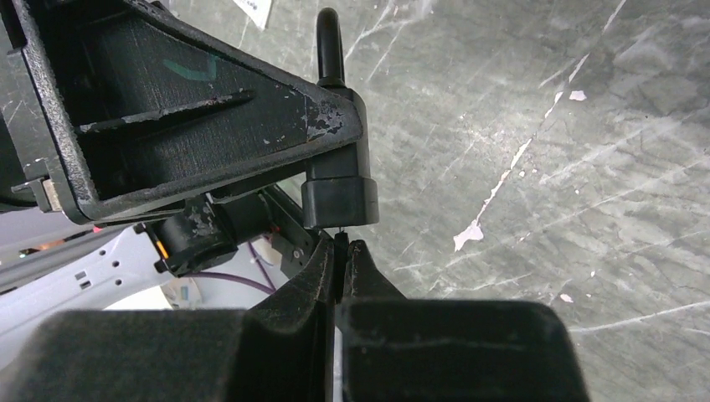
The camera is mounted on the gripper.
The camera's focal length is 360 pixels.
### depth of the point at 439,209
About 31.1 centimeters

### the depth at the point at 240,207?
About 44.7 centimeters

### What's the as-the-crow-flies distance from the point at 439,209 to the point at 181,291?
About 71.6 centimeters

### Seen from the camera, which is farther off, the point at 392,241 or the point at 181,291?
The point at 181,291

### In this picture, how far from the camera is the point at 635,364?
About 24.4 centimeters

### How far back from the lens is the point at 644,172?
About 20.6 centimeters

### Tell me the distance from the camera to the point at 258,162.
About 11.3 centimeters

